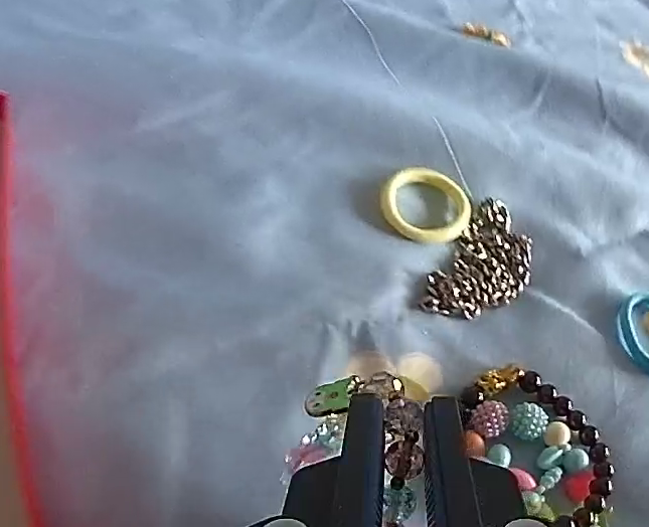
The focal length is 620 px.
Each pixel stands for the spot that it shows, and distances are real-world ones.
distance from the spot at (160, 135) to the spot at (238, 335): 105 millimeters
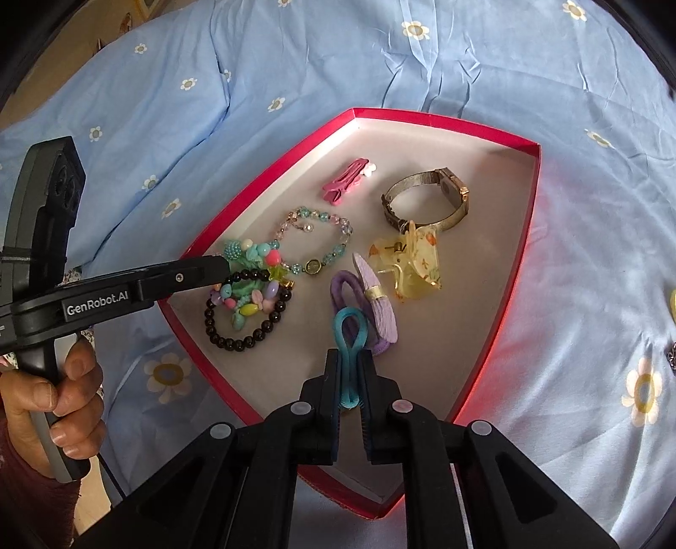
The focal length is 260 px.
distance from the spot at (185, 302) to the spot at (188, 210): 205 millimeters
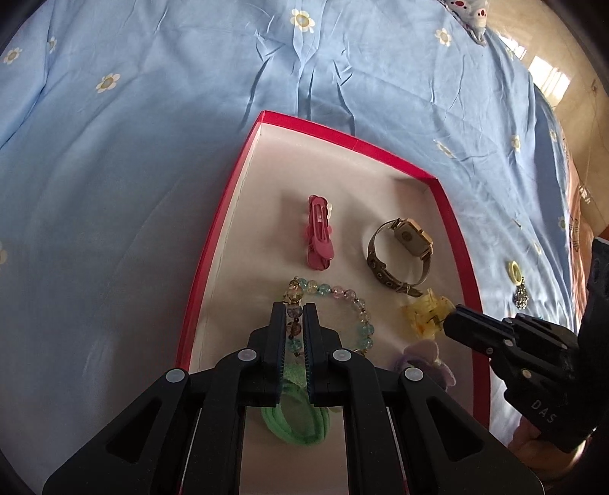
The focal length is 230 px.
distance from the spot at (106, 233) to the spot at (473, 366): 304 millimeters
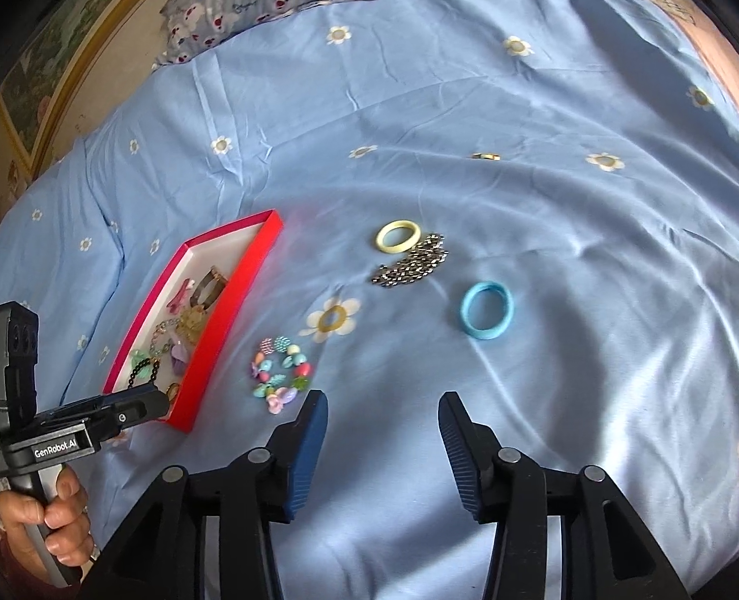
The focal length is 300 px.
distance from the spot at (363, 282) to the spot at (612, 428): 204 millimeters
